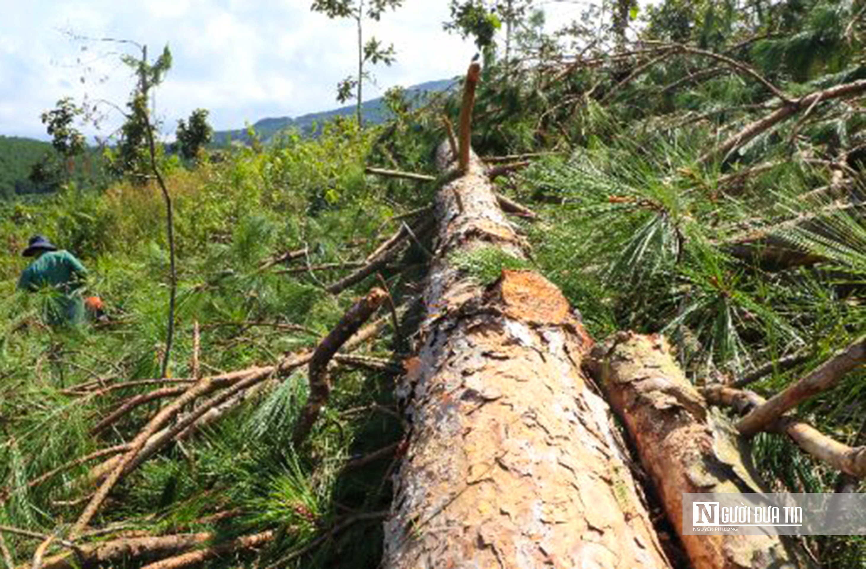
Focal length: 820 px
Question: So how far away from us is the tree log at 508,421 in this picture?
(A) 3.8 feet
(B) 5.8 feet
(C) 8.8 feet
Answer: C

